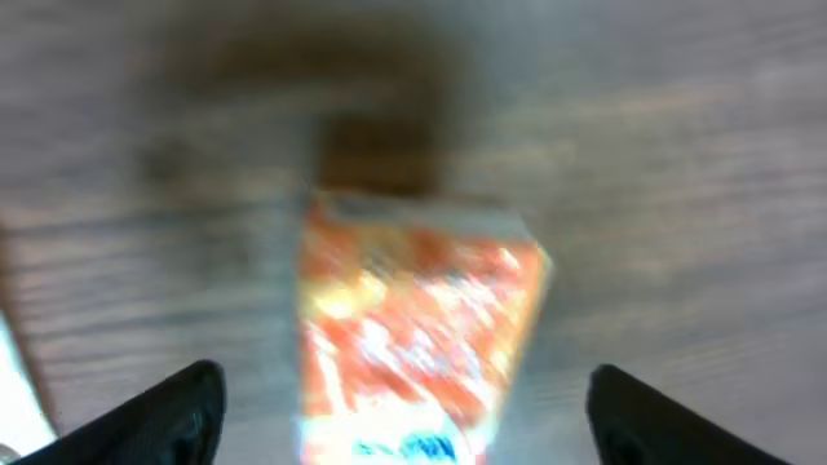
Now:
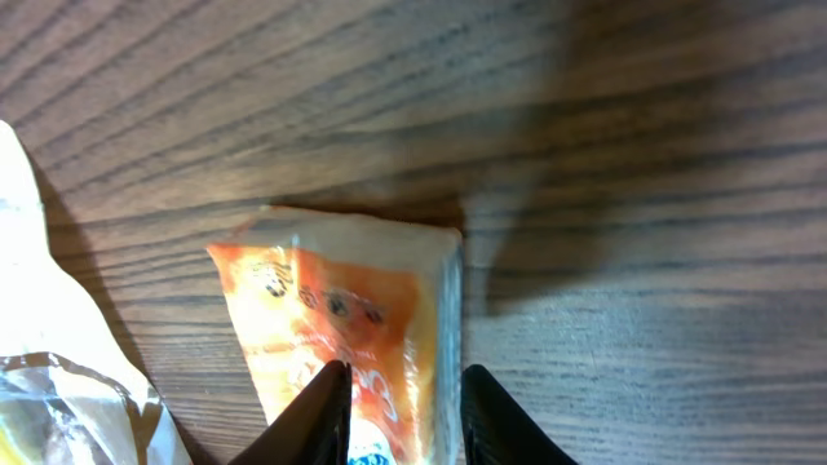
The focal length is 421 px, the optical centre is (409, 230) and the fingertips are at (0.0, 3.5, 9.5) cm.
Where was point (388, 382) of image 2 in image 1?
[479, 352]
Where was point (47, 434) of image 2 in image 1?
out of view
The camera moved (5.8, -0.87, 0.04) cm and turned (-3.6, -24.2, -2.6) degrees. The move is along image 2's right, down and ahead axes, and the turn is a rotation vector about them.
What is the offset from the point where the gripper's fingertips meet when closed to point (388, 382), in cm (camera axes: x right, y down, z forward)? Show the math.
In image 1: (479, 352)
Lens distortion: small
With the camera's turn undone = (479, 352) rotated by (3.6, 24.2, 2.6) degrees = (679, 350)
Shift in x = 679 - 388 = 291 px
Pixels from centre = 679 - 409 = 270 px
Depth = (focal length * move right - pixels from centre * move ahead) / shift = (421 * 5.8 - 270 * 0.04) / 291 = (2441.8 - 10.8) / 291 = 2431 / 291 = 8.4 cm
Right of the camera = (x - centre x) * depth / focal length = (388 - 409) * 8.4 / 421 = -0.4 cm
Down from the camera = (y - centre y) * depth / focal length = (382 - 230) * 8.4 / 421 = 3.0 cm
From the fingertips = (right, down, depth) - fingertips = (-0.4, 3.0, 8.4) - (0.0, 3.5, 9.5) = (-0.4, -0.5, -1.1) cm
Between the fingers? yes
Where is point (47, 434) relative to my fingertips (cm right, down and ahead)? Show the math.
In image 1: out of view, so can't triangulate
Estimated depth ~ 16.1 cm
Right of the camera ~ -14.0 cm
Down from the camera ~ 7.9 cm
From the fingertips = (right, down, depth) - fingertips = (-14.0, 7.9, 16.1) - (0.0, 3.5, 9.5) = (-14.0, 4.4, 6.6) cm
Between the fingers? no
